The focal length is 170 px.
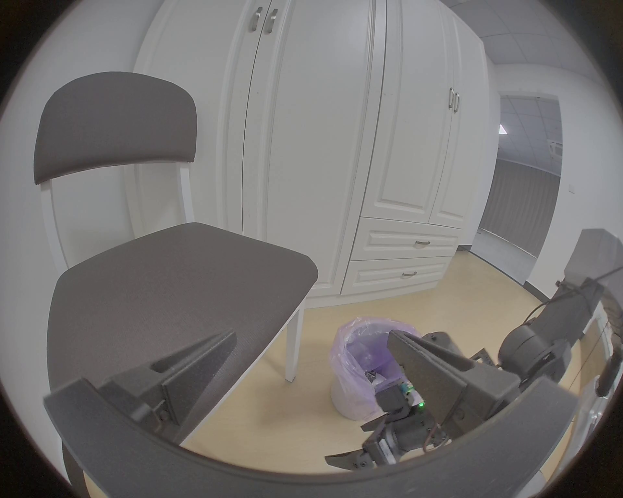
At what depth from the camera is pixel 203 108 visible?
12.51 inches

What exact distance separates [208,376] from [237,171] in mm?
487

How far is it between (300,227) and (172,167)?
0.433 metres

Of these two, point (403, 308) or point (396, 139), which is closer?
point (396, 139)

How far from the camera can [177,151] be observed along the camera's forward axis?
0.290 metres

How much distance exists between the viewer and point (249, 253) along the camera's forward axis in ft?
0.869

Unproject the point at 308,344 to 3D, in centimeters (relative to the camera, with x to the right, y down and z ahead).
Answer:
(-1.1, 35.9, 58.5)

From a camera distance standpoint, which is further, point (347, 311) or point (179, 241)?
point (347, 311)

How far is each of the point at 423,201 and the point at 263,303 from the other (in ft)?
2.496

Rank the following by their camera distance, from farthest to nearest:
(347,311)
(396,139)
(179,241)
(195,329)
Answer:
(347,311), (396,139), (179,241), (195,329)

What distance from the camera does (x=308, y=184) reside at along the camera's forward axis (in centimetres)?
49.7

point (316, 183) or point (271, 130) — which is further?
point (316, 183)

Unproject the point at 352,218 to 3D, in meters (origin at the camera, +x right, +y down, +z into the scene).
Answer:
(0.147, -0.113, 0.587)

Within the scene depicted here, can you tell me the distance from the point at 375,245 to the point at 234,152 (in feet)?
1.973

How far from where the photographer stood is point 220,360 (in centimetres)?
7.3

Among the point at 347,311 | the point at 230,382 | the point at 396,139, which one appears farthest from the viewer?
the point at 347,311

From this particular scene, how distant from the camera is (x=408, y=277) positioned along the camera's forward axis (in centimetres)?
83.7

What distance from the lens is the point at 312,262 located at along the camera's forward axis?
0.281m

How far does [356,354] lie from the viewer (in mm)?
382

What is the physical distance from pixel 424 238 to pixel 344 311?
21.00 inches

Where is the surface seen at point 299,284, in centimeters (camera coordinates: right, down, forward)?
(-1.5, 4.7, 22.2)

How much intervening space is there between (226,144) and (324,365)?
0.754 m

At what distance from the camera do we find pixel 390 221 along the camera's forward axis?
635 millimetres
